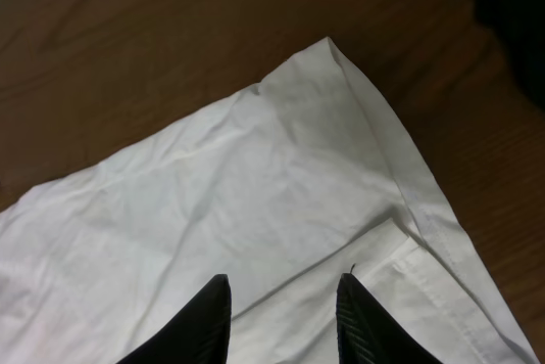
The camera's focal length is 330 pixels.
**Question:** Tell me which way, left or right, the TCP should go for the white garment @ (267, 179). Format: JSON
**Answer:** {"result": "left"}

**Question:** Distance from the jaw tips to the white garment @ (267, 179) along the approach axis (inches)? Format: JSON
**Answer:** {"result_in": 6.7}

